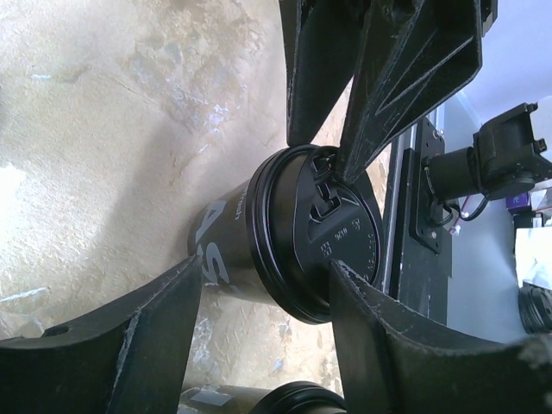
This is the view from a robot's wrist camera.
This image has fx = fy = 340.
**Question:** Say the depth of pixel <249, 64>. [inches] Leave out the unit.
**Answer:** 11.4

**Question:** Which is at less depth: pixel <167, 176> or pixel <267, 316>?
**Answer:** pixel <167, 176>

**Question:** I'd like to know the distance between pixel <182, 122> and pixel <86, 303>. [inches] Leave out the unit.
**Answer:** 5.1

